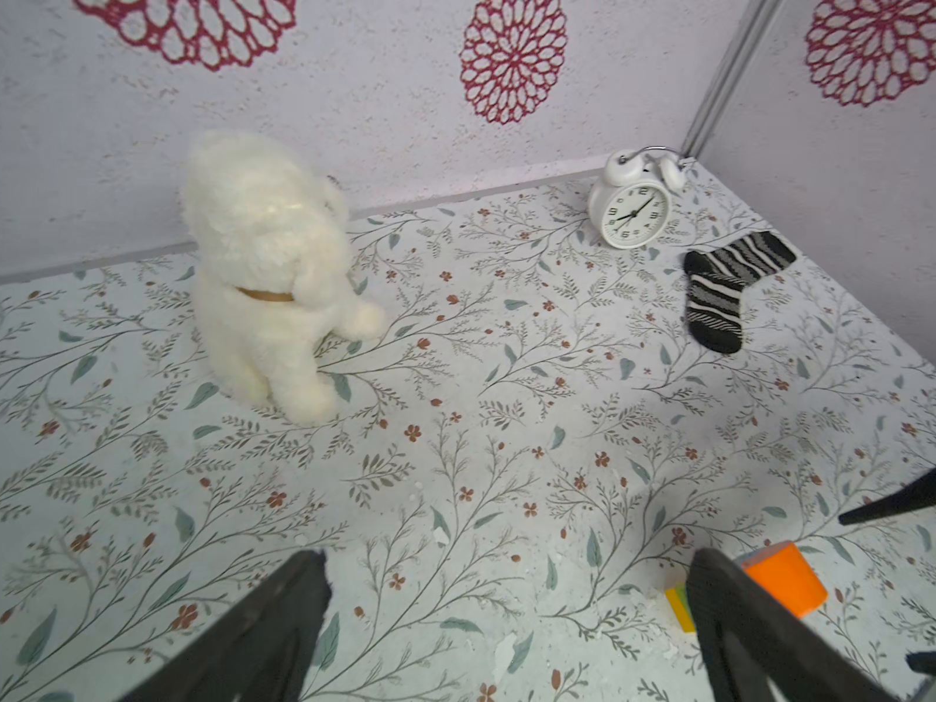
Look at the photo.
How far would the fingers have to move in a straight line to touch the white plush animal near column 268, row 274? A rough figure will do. 271 millimeters.
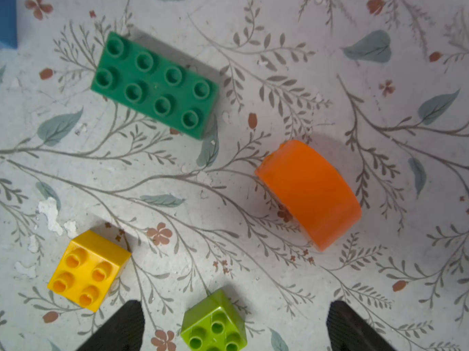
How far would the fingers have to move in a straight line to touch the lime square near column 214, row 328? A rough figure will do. 61 millimeters.
